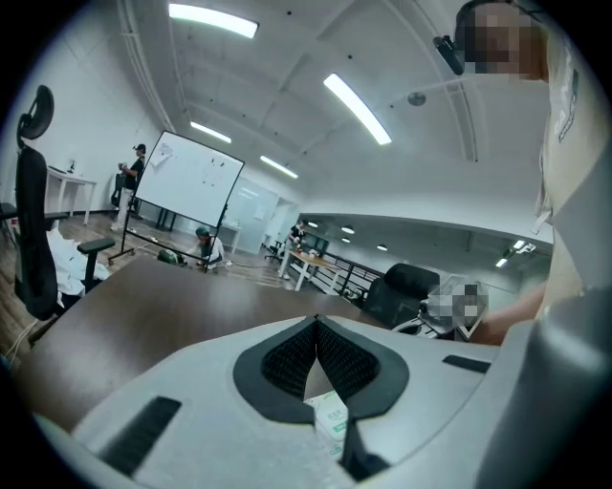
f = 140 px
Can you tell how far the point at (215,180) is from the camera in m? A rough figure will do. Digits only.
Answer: 1.5
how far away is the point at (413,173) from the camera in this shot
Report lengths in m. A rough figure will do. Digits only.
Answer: 2.4
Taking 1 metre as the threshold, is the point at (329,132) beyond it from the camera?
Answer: Yes.
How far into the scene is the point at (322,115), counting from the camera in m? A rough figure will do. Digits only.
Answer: 2.5
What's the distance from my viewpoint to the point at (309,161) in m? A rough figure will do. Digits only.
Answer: 4.4
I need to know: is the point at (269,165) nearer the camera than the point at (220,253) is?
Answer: No.
